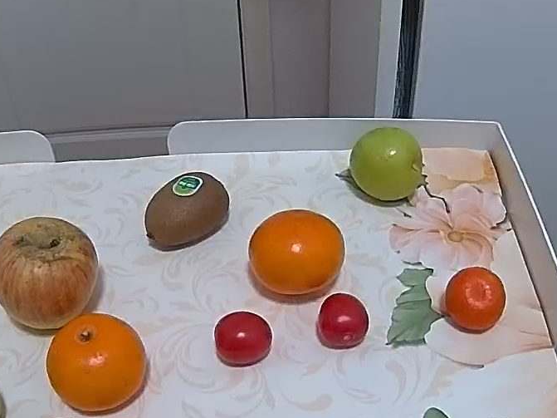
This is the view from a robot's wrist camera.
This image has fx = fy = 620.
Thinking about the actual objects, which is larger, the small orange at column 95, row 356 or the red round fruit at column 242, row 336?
small orange
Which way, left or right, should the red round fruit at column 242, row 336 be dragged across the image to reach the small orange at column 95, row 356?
left
